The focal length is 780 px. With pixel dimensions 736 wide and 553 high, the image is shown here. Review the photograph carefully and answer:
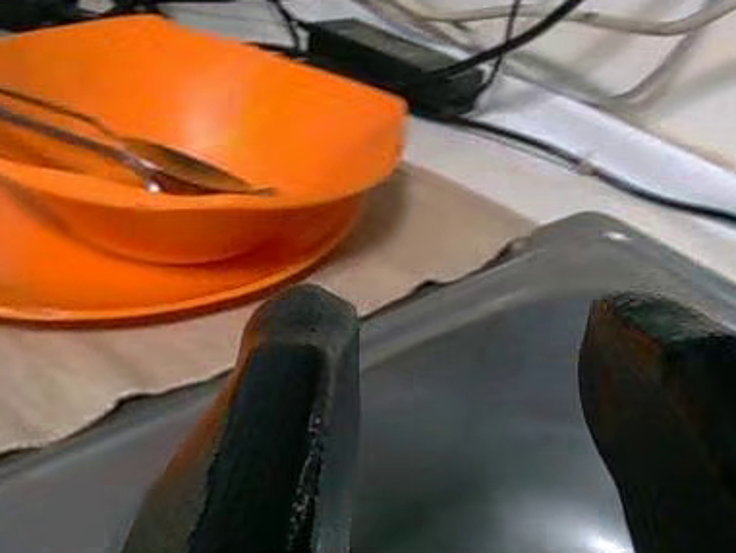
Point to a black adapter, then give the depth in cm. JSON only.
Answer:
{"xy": [398, 66], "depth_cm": 56.1}

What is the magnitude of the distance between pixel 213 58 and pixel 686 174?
0.998 ft

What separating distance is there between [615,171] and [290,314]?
0.466 meters

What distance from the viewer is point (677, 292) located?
406mm

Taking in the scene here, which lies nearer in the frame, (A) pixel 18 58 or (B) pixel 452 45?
(A) pixel 18 58

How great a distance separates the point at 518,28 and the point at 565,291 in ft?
0.757

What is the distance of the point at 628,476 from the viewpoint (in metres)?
0.088

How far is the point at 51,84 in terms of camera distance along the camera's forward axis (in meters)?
0.362

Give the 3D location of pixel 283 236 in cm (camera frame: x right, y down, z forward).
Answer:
(-3.6, -1.7, 32.9)

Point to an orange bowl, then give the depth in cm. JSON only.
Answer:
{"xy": [211, 124], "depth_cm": 39.9}

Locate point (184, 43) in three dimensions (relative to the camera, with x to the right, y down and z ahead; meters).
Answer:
(-0.094, -0.120, 0.399)

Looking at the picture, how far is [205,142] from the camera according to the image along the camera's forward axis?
397mm

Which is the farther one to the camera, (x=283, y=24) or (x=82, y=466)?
(x=283, y=24)

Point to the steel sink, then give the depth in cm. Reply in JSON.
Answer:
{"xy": [510, 540], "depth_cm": 43.9}

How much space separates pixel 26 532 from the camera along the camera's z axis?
0.712 ft

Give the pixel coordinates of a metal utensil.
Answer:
(10, 103)

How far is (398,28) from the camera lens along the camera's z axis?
620 mm

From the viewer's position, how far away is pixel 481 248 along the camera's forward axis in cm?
38.8

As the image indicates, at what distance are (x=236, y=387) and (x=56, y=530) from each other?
0.566 feet

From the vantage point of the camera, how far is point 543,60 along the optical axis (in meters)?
0.548

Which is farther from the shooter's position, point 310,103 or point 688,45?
point 688,45
